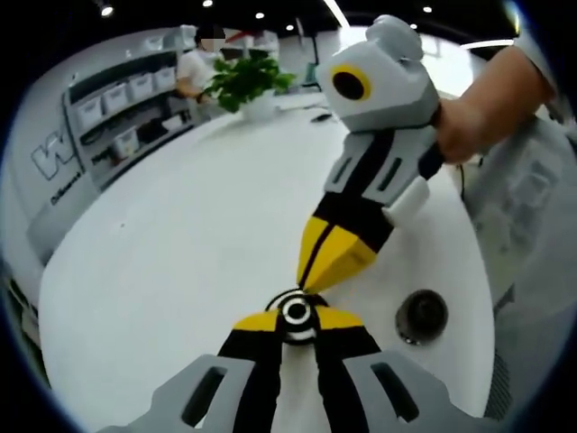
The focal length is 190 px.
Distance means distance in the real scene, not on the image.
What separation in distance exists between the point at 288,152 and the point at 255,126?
13.68 inches

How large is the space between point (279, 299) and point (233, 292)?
1.93 inches

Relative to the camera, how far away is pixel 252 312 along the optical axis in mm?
144

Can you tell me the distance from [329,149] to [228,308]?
13.26 inches

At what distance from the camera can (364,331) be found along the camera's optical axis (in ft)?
0.24

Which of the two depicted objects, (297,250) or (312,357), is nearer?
(312,357)

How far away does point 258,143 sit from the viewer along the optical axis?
17.98 inches

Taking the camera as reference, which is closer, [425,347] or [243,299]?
[425,347]

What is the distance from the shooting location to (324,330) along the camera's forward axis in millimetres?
80

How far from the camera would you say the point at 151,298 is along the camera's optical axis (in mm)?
159

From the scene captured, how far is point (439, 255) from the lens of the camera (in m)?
0.15

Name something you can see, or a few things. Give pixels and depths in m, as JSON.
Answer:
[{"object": "small metal wheel", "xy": [297, 309], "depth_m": 0.127}]

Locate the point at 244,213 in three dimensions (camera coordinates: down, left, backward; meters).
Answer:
(-0.012, 0.065, -0.245)

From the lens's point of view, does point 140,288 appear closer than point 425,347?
No

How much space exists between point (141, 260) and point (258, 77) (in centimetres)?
67.9

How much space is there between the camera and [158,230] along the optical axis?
9.77 inches

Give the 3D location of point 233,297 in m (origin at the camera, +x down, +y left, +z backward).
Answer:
(0.067, 0.054, -0.157)

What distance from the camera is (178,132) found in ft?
6.58
